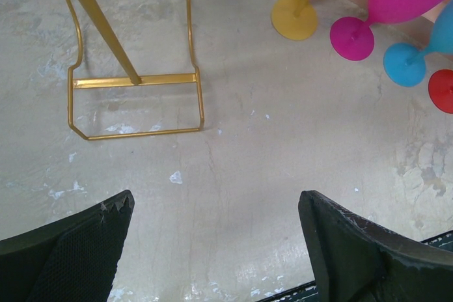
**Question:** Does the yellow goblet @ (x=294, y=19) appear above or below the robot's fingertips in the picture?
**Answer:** The yellow goblet @ (x=294, y=19) appears above the robot's fingertips in the picture.

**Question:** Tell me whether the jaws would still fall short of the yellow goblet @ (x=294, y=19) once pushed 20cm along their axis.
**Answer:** yes

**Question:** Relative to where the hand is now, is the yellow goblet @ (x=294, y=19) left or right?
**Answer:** My answer: right.

